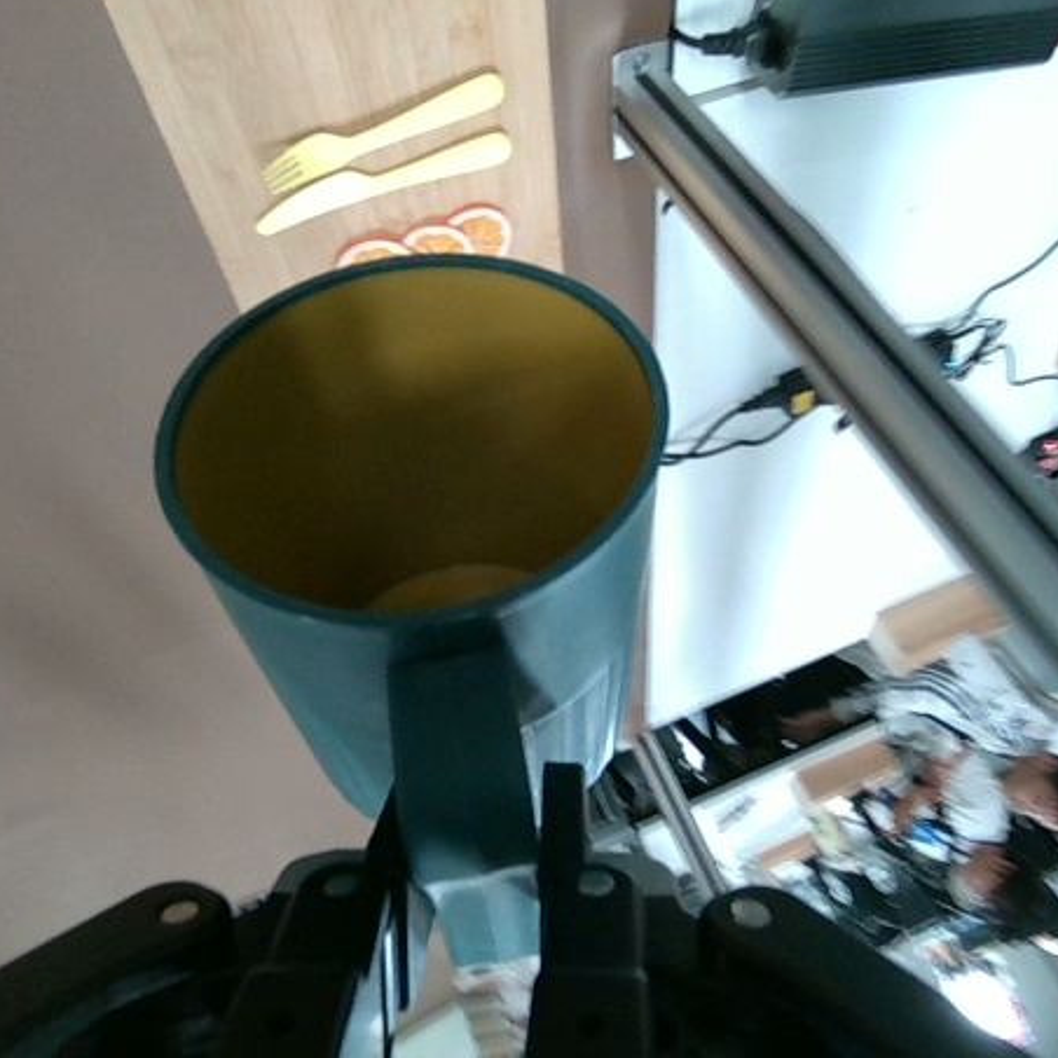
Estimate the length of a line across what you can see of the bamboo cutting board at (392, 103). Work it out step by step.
Physical size ≈ 23.8 cm
Endpoints: (163, 135), (548, 83)
Size in the image = √((548 - 163)² + (135 - 83)²) = 388 px
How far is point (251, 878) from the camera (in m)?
1.45
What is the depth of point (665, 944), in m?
0.11
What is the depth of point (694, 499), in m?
1.09
